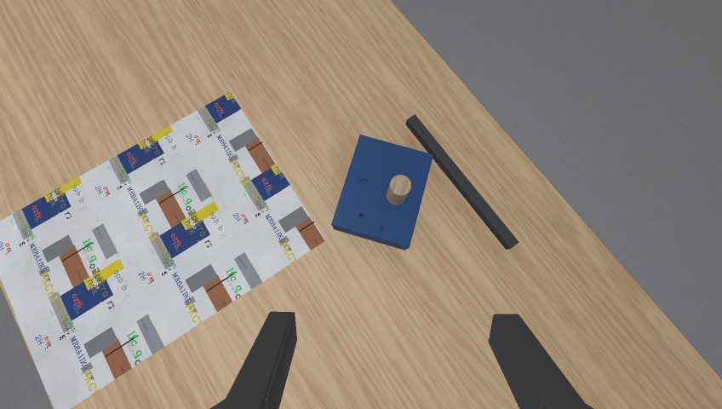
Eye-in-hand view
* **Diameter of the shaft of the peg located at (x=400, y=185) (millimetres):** 19 mm
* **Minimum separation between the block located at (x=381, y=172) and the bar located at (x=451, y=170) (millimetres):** 10 mm
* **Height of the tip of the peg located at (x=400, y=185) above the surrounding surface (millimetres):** 36 mm
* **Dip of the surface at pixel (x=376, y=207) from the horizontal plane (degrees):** 0 deg
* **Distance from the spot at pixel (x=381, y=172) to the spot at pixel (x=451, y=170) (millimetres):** 80 mm
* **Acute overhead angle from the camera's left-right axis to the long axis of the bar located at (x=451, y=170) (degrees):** 55 deg
